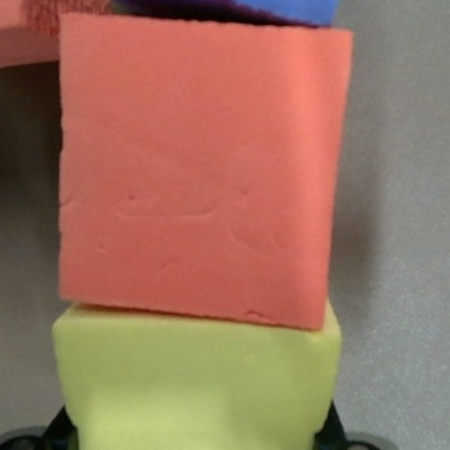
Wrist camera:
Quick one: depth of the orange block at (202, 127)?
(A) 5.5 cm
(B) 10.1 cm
B
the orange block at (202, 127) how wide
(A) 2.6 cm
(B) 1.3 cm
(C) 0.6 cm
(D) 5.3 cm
D
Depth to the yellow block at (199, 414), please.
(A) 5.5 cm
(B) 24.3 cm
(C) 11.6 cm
C
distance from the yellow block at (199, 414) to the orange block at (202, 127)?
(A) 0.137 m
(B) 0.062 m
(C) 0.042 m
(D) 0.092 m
B
